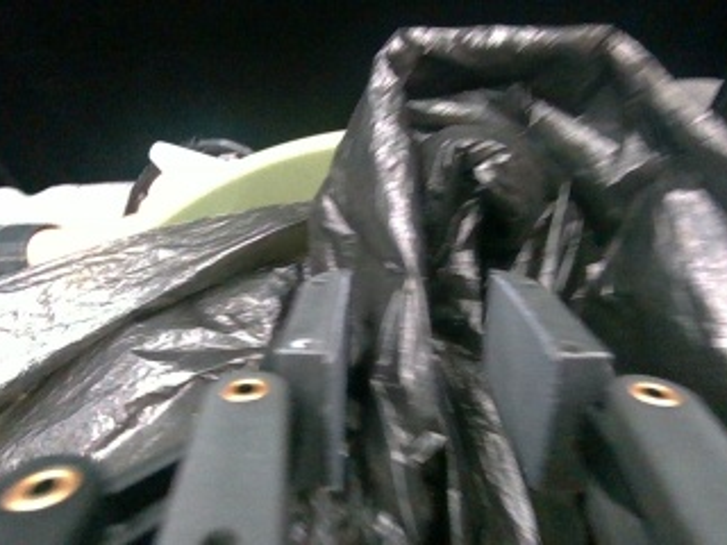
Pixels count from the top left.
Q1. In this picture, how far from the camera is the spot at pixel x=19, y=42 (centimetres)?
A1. Approximately 103.9 cm.

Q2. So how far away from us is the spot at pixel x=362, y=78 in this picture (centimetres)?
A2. Estimated at 118.4 cm.

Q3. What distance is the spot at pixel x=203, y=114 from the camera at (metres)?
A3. It's roughly 1.213 m from the lens.

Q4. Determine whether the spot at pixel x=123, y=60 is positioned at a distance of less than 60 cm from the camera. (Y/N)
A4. N

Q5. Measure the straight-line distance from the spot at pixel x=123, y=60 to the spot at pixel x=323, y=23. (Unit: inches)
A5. Around 17.7 in, point to point.

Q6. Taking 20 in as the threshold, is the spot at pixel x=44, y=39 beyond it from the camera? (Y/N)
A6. Y

